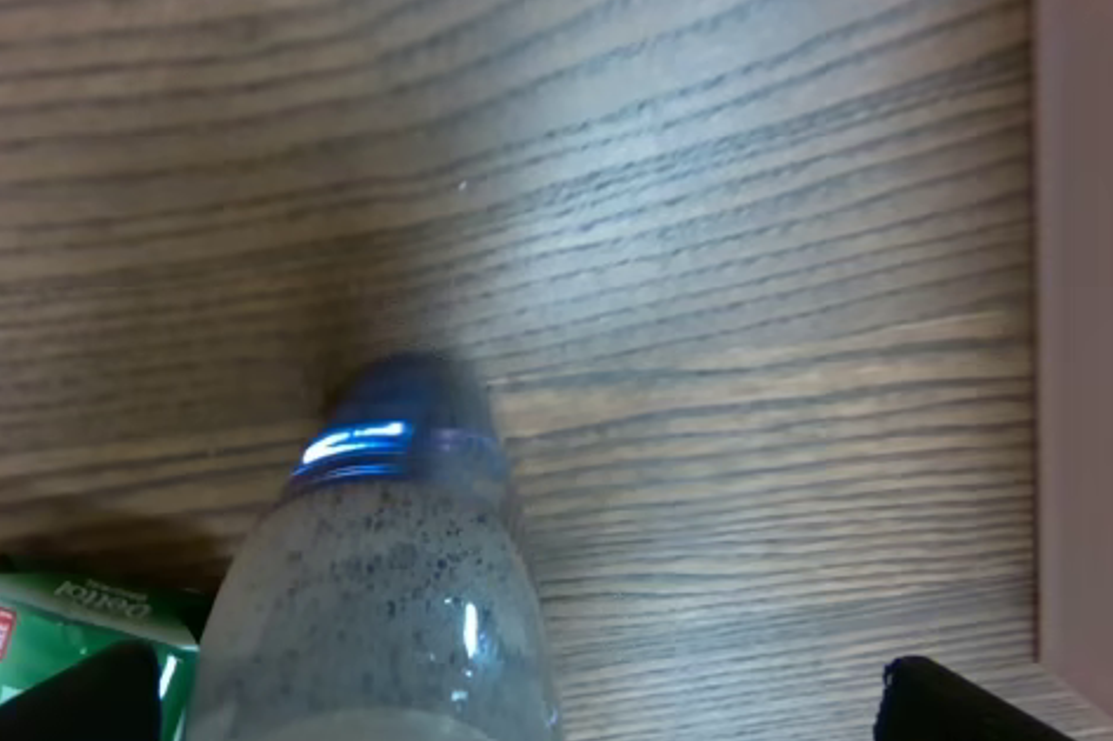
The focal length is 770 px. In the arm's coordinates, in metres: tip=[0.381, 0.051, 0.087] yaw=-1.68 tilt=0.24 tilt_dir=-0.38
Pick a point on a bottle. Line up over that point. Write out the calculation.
Bottle: pixel (375, 718)
Where the gripper would land: (499, 467)
Error right in the image ≈ -0.016 m
Error up in the image ≈ 0.002 m
Image right, in the arm's axes = (cos(yaw), sin(yaw)) = (cos(-1.68), sin(-1.68)) = (-0.109, -0.994)
Image up, in the arm's axes = (-sin(yaw), cos(yaw)) = (0.994, -0.109)
Move = error right · image right + error up · image up = -0.016 · (-0.109, -0.994) + 0.002 · (0.994, -0.109) = (0.004, 0.016) m
Target = tip + move = (0.381, 0.051) + (0.004, 0.016) = (0.385, 0.067) m
Length of the move = √(0.004² + 0.016²) = 0.016 m
Lined up before moving (within 0.02 m)? 0.016 < 0.02, so yes
